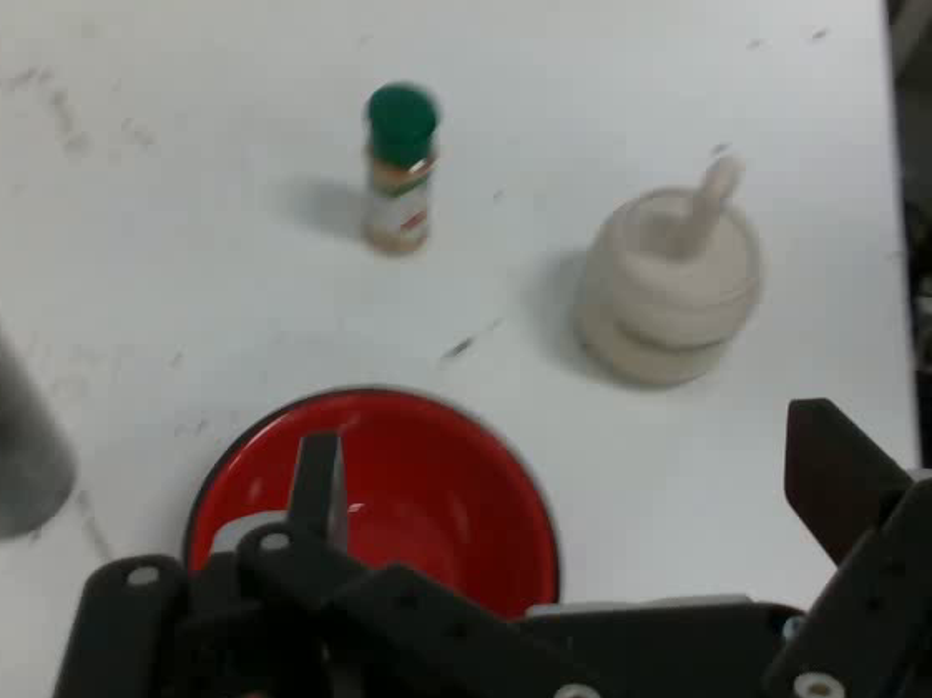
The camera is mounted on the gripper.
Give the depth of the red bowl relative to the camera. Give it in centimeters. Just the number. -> 46.2
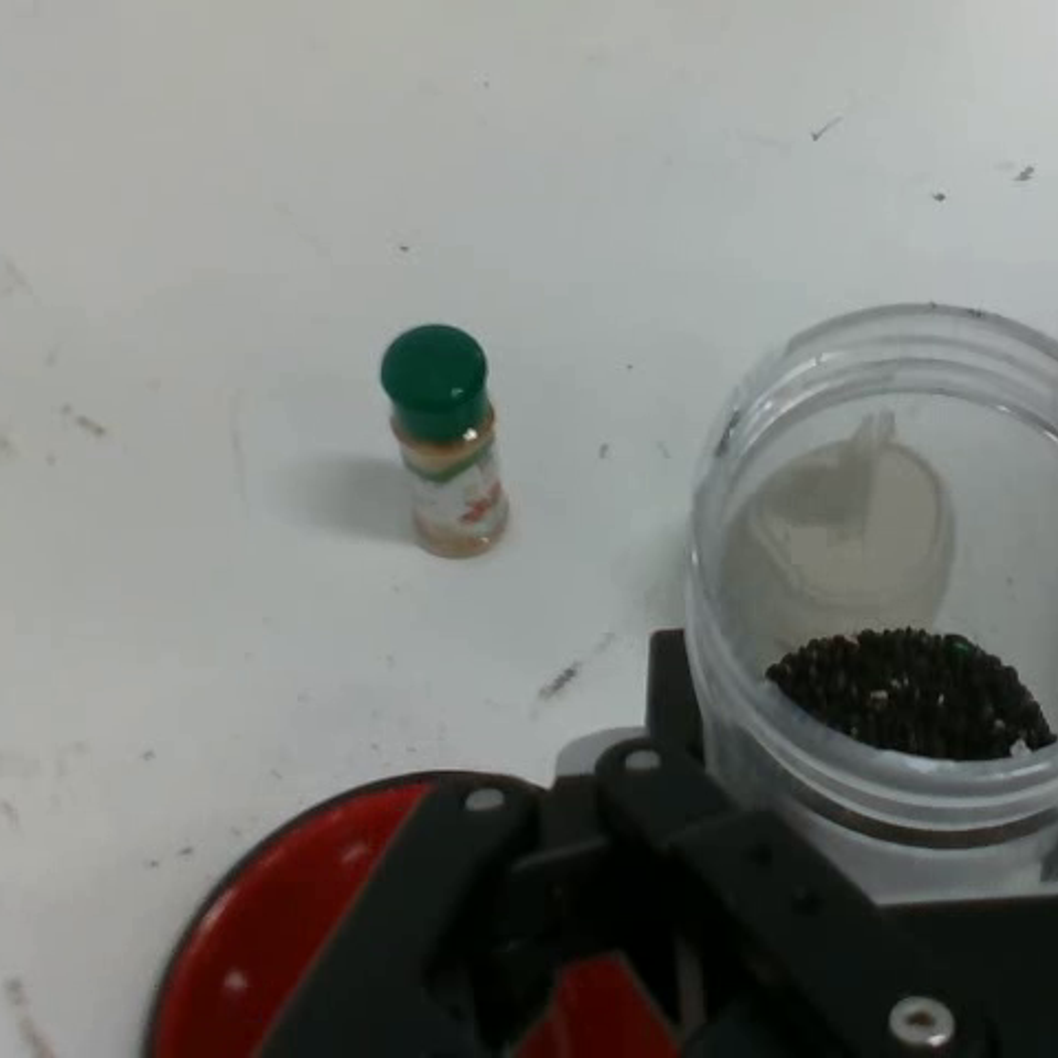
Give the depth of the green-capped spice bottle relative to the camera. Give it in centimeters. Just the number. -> 45.2
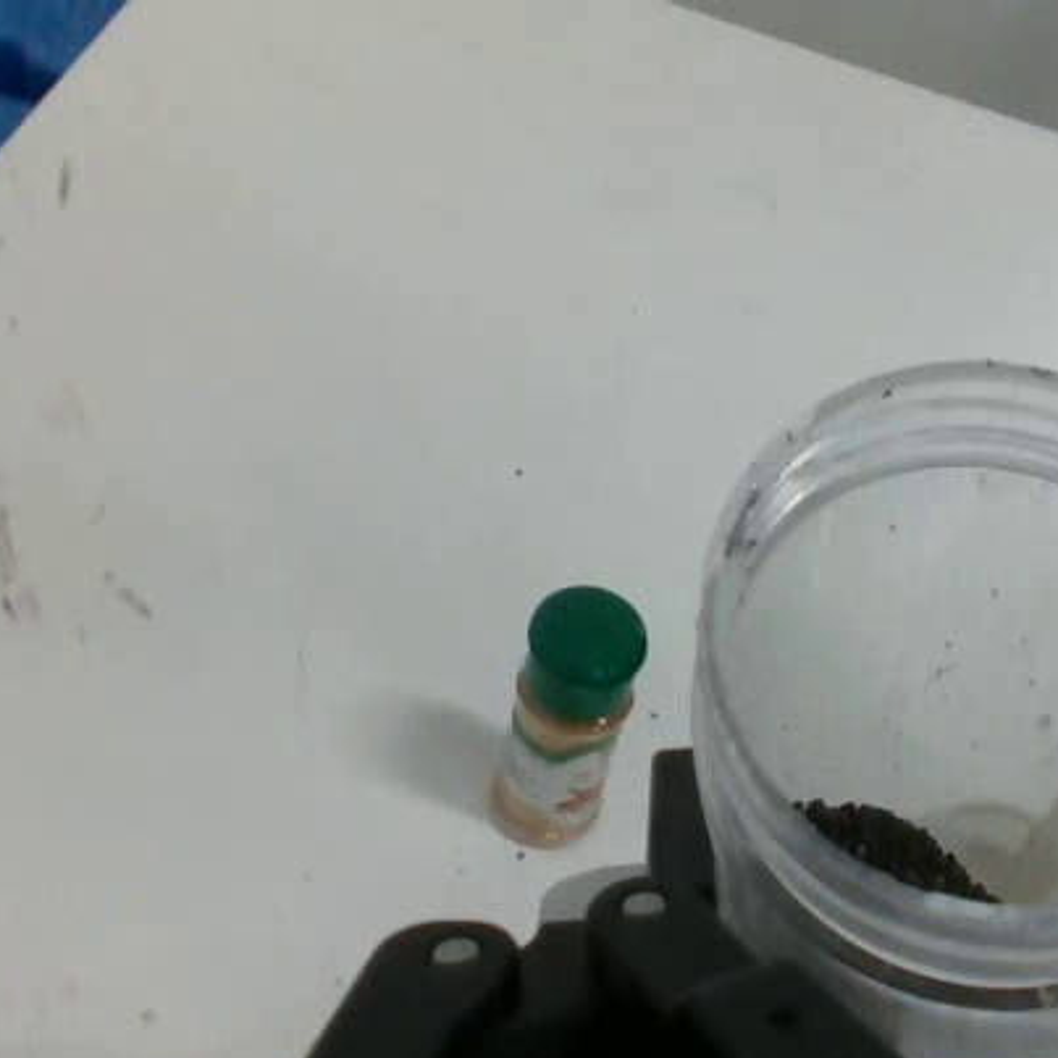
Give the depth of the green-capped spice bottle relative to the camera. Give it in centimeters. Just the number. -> 46.3
